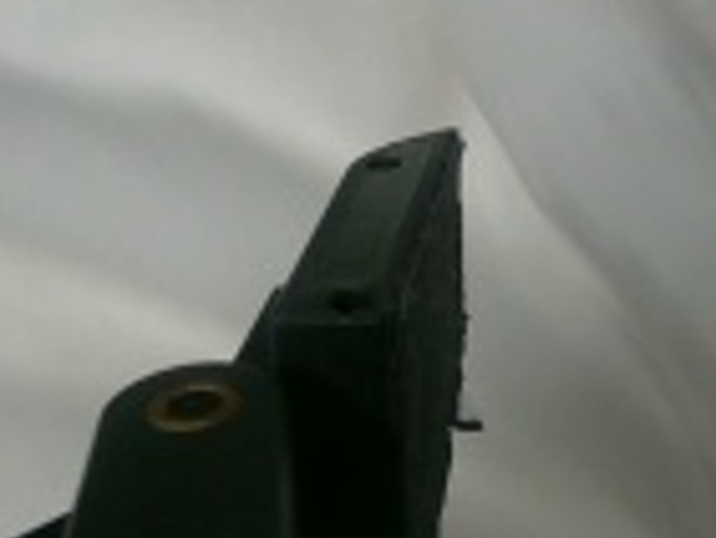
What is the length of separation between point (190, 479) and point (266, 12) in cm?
14.9

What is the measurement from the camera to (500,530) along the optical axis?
15.7 centimetres

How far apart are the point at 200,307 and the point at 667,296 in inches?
2.89

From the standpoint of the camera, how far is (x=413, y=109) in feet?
0.618

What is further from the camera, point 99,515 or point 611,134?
point 611,134

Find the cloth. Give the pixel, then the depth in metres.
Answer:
(616, 154), 0.174 metres

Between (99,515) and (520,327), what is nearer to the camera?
(99,515)

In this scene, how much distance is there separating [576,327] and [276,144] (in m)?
0.061

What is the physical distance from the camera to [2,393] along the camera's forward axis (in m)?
0.186

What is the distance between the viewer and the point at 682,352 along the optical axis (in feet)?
0.524

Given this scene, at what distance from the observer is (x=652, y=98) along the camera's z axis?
176 millimetres

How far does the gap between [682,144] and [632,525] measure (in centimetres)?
6.0

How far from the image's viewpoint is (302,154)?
190mm

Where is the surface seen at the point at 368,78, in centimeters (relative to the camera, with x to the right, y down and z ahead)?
(0.2, -3.3, 19.3)

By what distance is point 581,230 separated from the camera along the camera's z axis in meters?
0.171

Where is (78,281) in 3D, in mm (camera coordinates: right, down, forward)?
(-44, 2, 190)

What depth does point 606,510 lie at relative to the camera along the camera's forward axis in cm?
15.5
